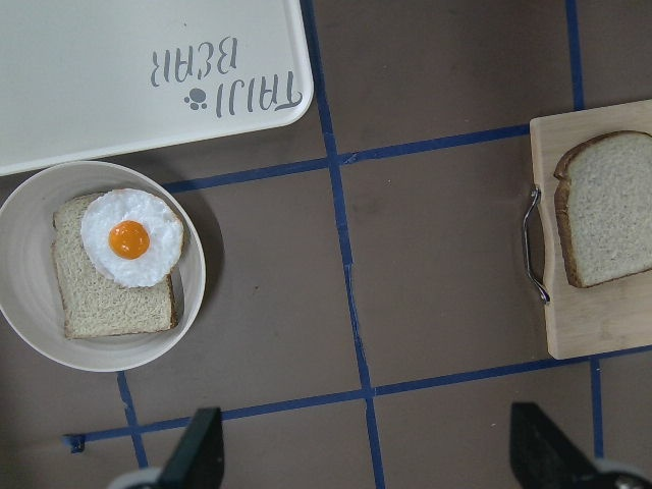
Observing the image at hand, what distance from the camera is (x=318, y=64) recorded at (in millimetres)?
432

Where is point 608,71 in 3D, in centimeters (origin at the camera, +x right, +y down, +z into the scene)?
(26.2, -16.1, 43.9)

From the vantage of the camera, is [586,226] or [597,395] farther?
[597,395]

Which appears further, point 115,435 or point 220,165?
point 115,435

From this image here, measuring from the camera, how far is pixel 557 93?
44.2 cm

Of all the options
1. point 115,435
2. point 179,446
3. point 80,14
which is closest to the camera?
point 179,446

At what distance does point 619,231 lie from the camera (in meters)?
0.442

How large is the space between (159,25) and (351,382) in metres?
0.385

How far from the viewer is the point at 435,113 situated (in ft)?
1.451

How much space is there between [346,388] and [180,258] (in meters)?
0.212

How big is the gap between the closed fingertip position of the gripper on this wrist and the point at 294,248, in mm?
308

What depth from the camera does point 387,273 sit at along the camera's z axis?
0.467m

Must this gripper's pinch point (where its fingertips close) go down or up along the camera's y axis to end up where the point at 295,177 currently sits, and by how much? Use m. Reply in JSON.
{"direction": "up", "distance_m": 0.121}

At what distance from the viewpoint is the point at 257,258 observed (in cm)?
46.1

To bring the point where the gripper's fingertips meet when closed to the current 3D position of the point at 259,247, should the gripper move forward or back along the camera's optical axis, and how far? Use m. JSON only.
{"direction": "forward", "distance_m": 0.299}

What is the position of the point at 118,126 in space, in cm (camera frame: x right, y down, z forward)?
(-19.3, -10.8, 43.5)

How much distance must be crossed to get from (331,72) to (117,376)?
0.365 metres

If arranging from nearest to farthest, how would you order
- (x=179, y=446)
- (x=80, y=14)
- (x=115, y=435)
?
1. (x=179, y=446)
2. (x=80, y=14)
3. (x=115, y=435)

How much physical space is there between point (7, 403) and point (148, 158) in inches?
11.56

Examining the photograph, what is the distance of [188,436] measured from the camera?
0.125m

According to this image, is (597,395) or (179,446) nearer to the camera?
(179,446)

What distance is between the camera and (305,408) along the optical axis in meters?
0.490

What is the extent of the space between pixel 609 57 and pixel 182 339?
488mm

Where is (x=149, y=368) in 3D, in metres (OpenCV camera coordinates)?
(-0.180, 0.125, 0.478)

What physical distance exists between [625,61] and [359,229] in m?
0.292

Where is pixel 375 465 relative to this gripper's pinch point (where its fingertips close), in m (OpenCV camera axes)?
(0.038, 0.177, 0.343)

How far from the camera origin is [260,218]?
455 millimetres
